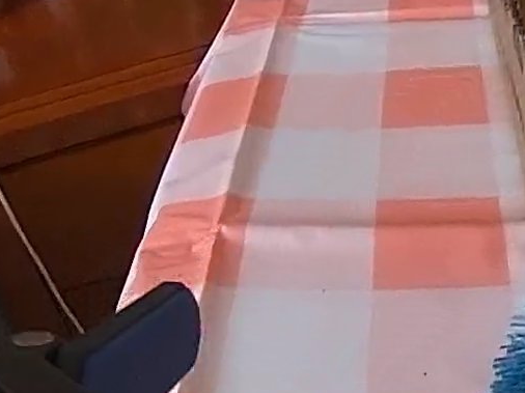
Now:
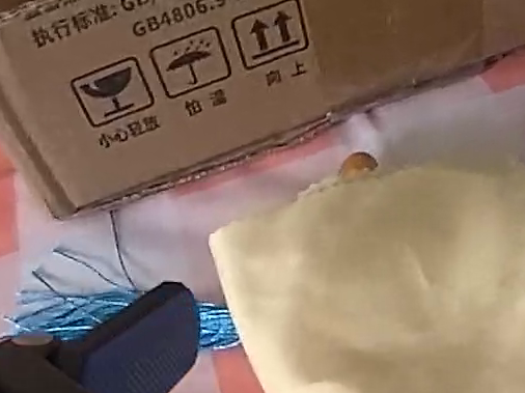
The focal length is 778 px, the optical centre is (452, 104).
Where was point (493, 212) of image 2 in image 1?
out of view
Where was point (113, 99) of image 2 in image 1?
out of view
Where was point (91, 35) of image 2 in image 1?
out of view
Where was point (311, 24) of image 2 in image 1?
out of view
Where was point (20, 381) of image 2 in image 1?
on the gripper
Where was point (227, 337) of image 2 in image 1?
out of view
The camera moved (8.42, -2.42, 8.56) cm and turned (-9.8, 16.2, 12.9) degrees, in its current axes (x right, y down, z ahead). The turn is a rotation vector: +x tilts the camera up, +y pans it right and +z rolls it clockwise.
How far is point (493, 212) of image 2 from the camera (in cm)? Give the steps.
Same point in image 1: out of view, so can't triangulate
Depth: about 19.0 cm
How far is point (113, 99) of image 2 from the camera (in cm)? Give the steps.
Same point in image 1: out of view, so can't triangulate
Depth: about 20.0 cm
